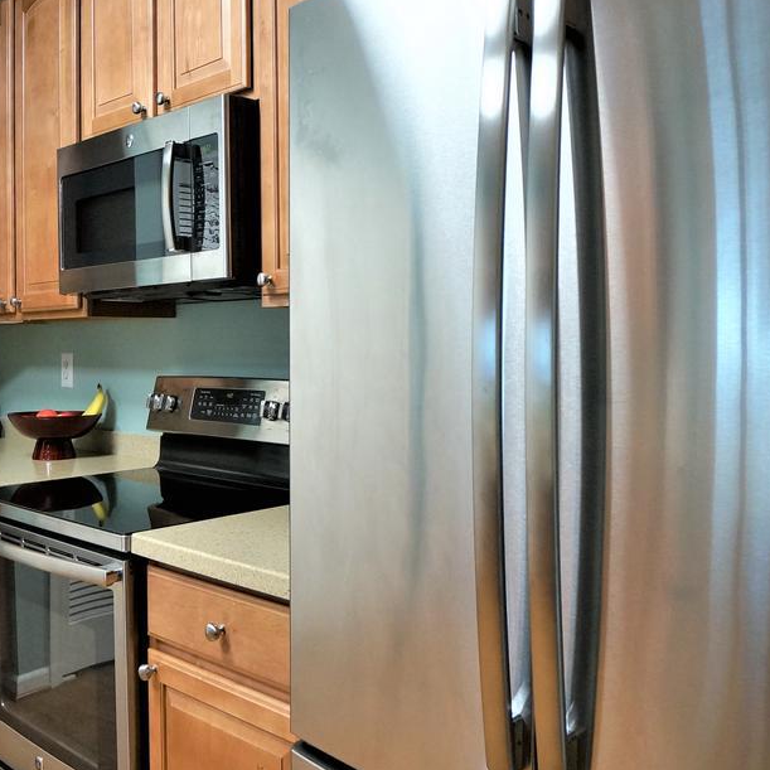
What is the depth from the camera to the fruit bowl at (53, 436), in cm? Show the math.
Edge pixels: (8, 422), (100, 422)
Real size parallel to the image plane: about 31.2 cm
Size in the image = 100 - 8 = 92 px
Focal length: about 810 px
Distance = focal length * real size / size in the image = 810 * 31.2 / 92 = 274.7 cm
